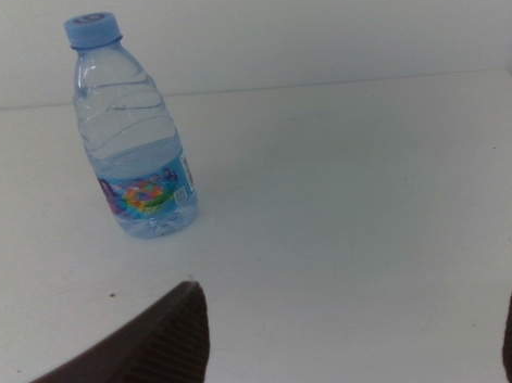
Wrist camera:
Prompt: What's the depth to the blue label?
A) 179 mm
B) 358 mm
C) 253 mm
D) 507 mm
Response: B

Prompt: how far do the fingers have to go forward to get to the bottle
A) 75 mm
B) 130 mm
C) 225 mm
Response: C

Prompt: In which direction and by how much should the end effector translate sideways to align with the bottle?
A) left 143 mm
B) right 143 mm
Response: A

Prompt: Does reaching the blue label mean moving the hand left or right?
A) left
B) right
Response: A

